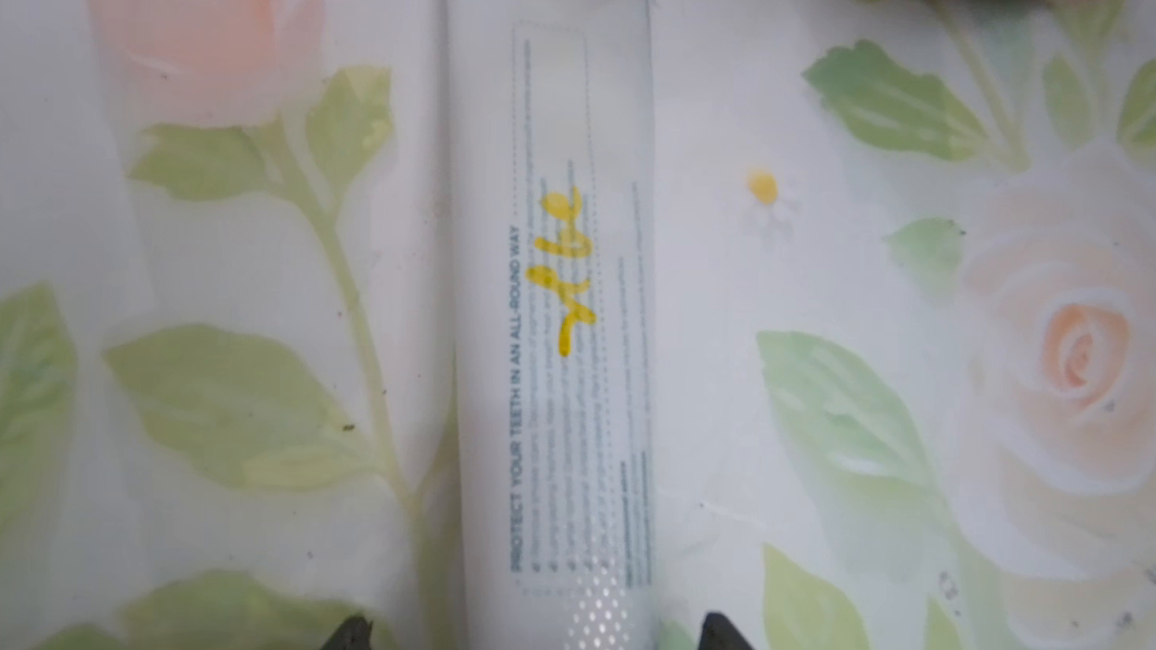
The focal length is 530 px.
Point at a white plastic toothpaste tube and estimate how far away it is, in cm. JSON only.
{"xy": [549, 27], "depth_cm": 11.4}
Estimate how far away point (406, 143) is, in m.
0.111
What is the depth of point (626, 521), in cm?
9.2
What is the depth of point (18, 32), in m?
0.101
